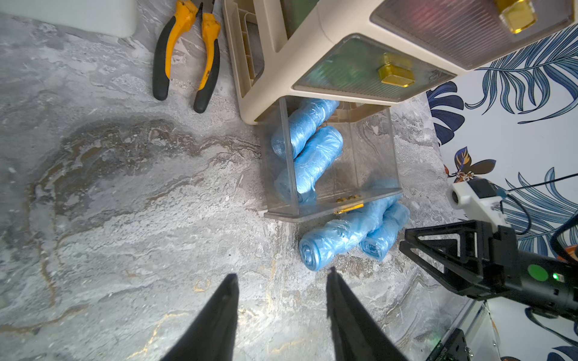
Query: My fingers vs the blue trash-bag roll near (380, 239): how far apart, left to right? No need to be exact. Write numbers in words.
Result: Right: thirteen centimetres
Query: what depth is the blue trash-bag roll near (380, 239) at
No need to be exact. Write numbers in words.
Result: Twenty-nine centimetres
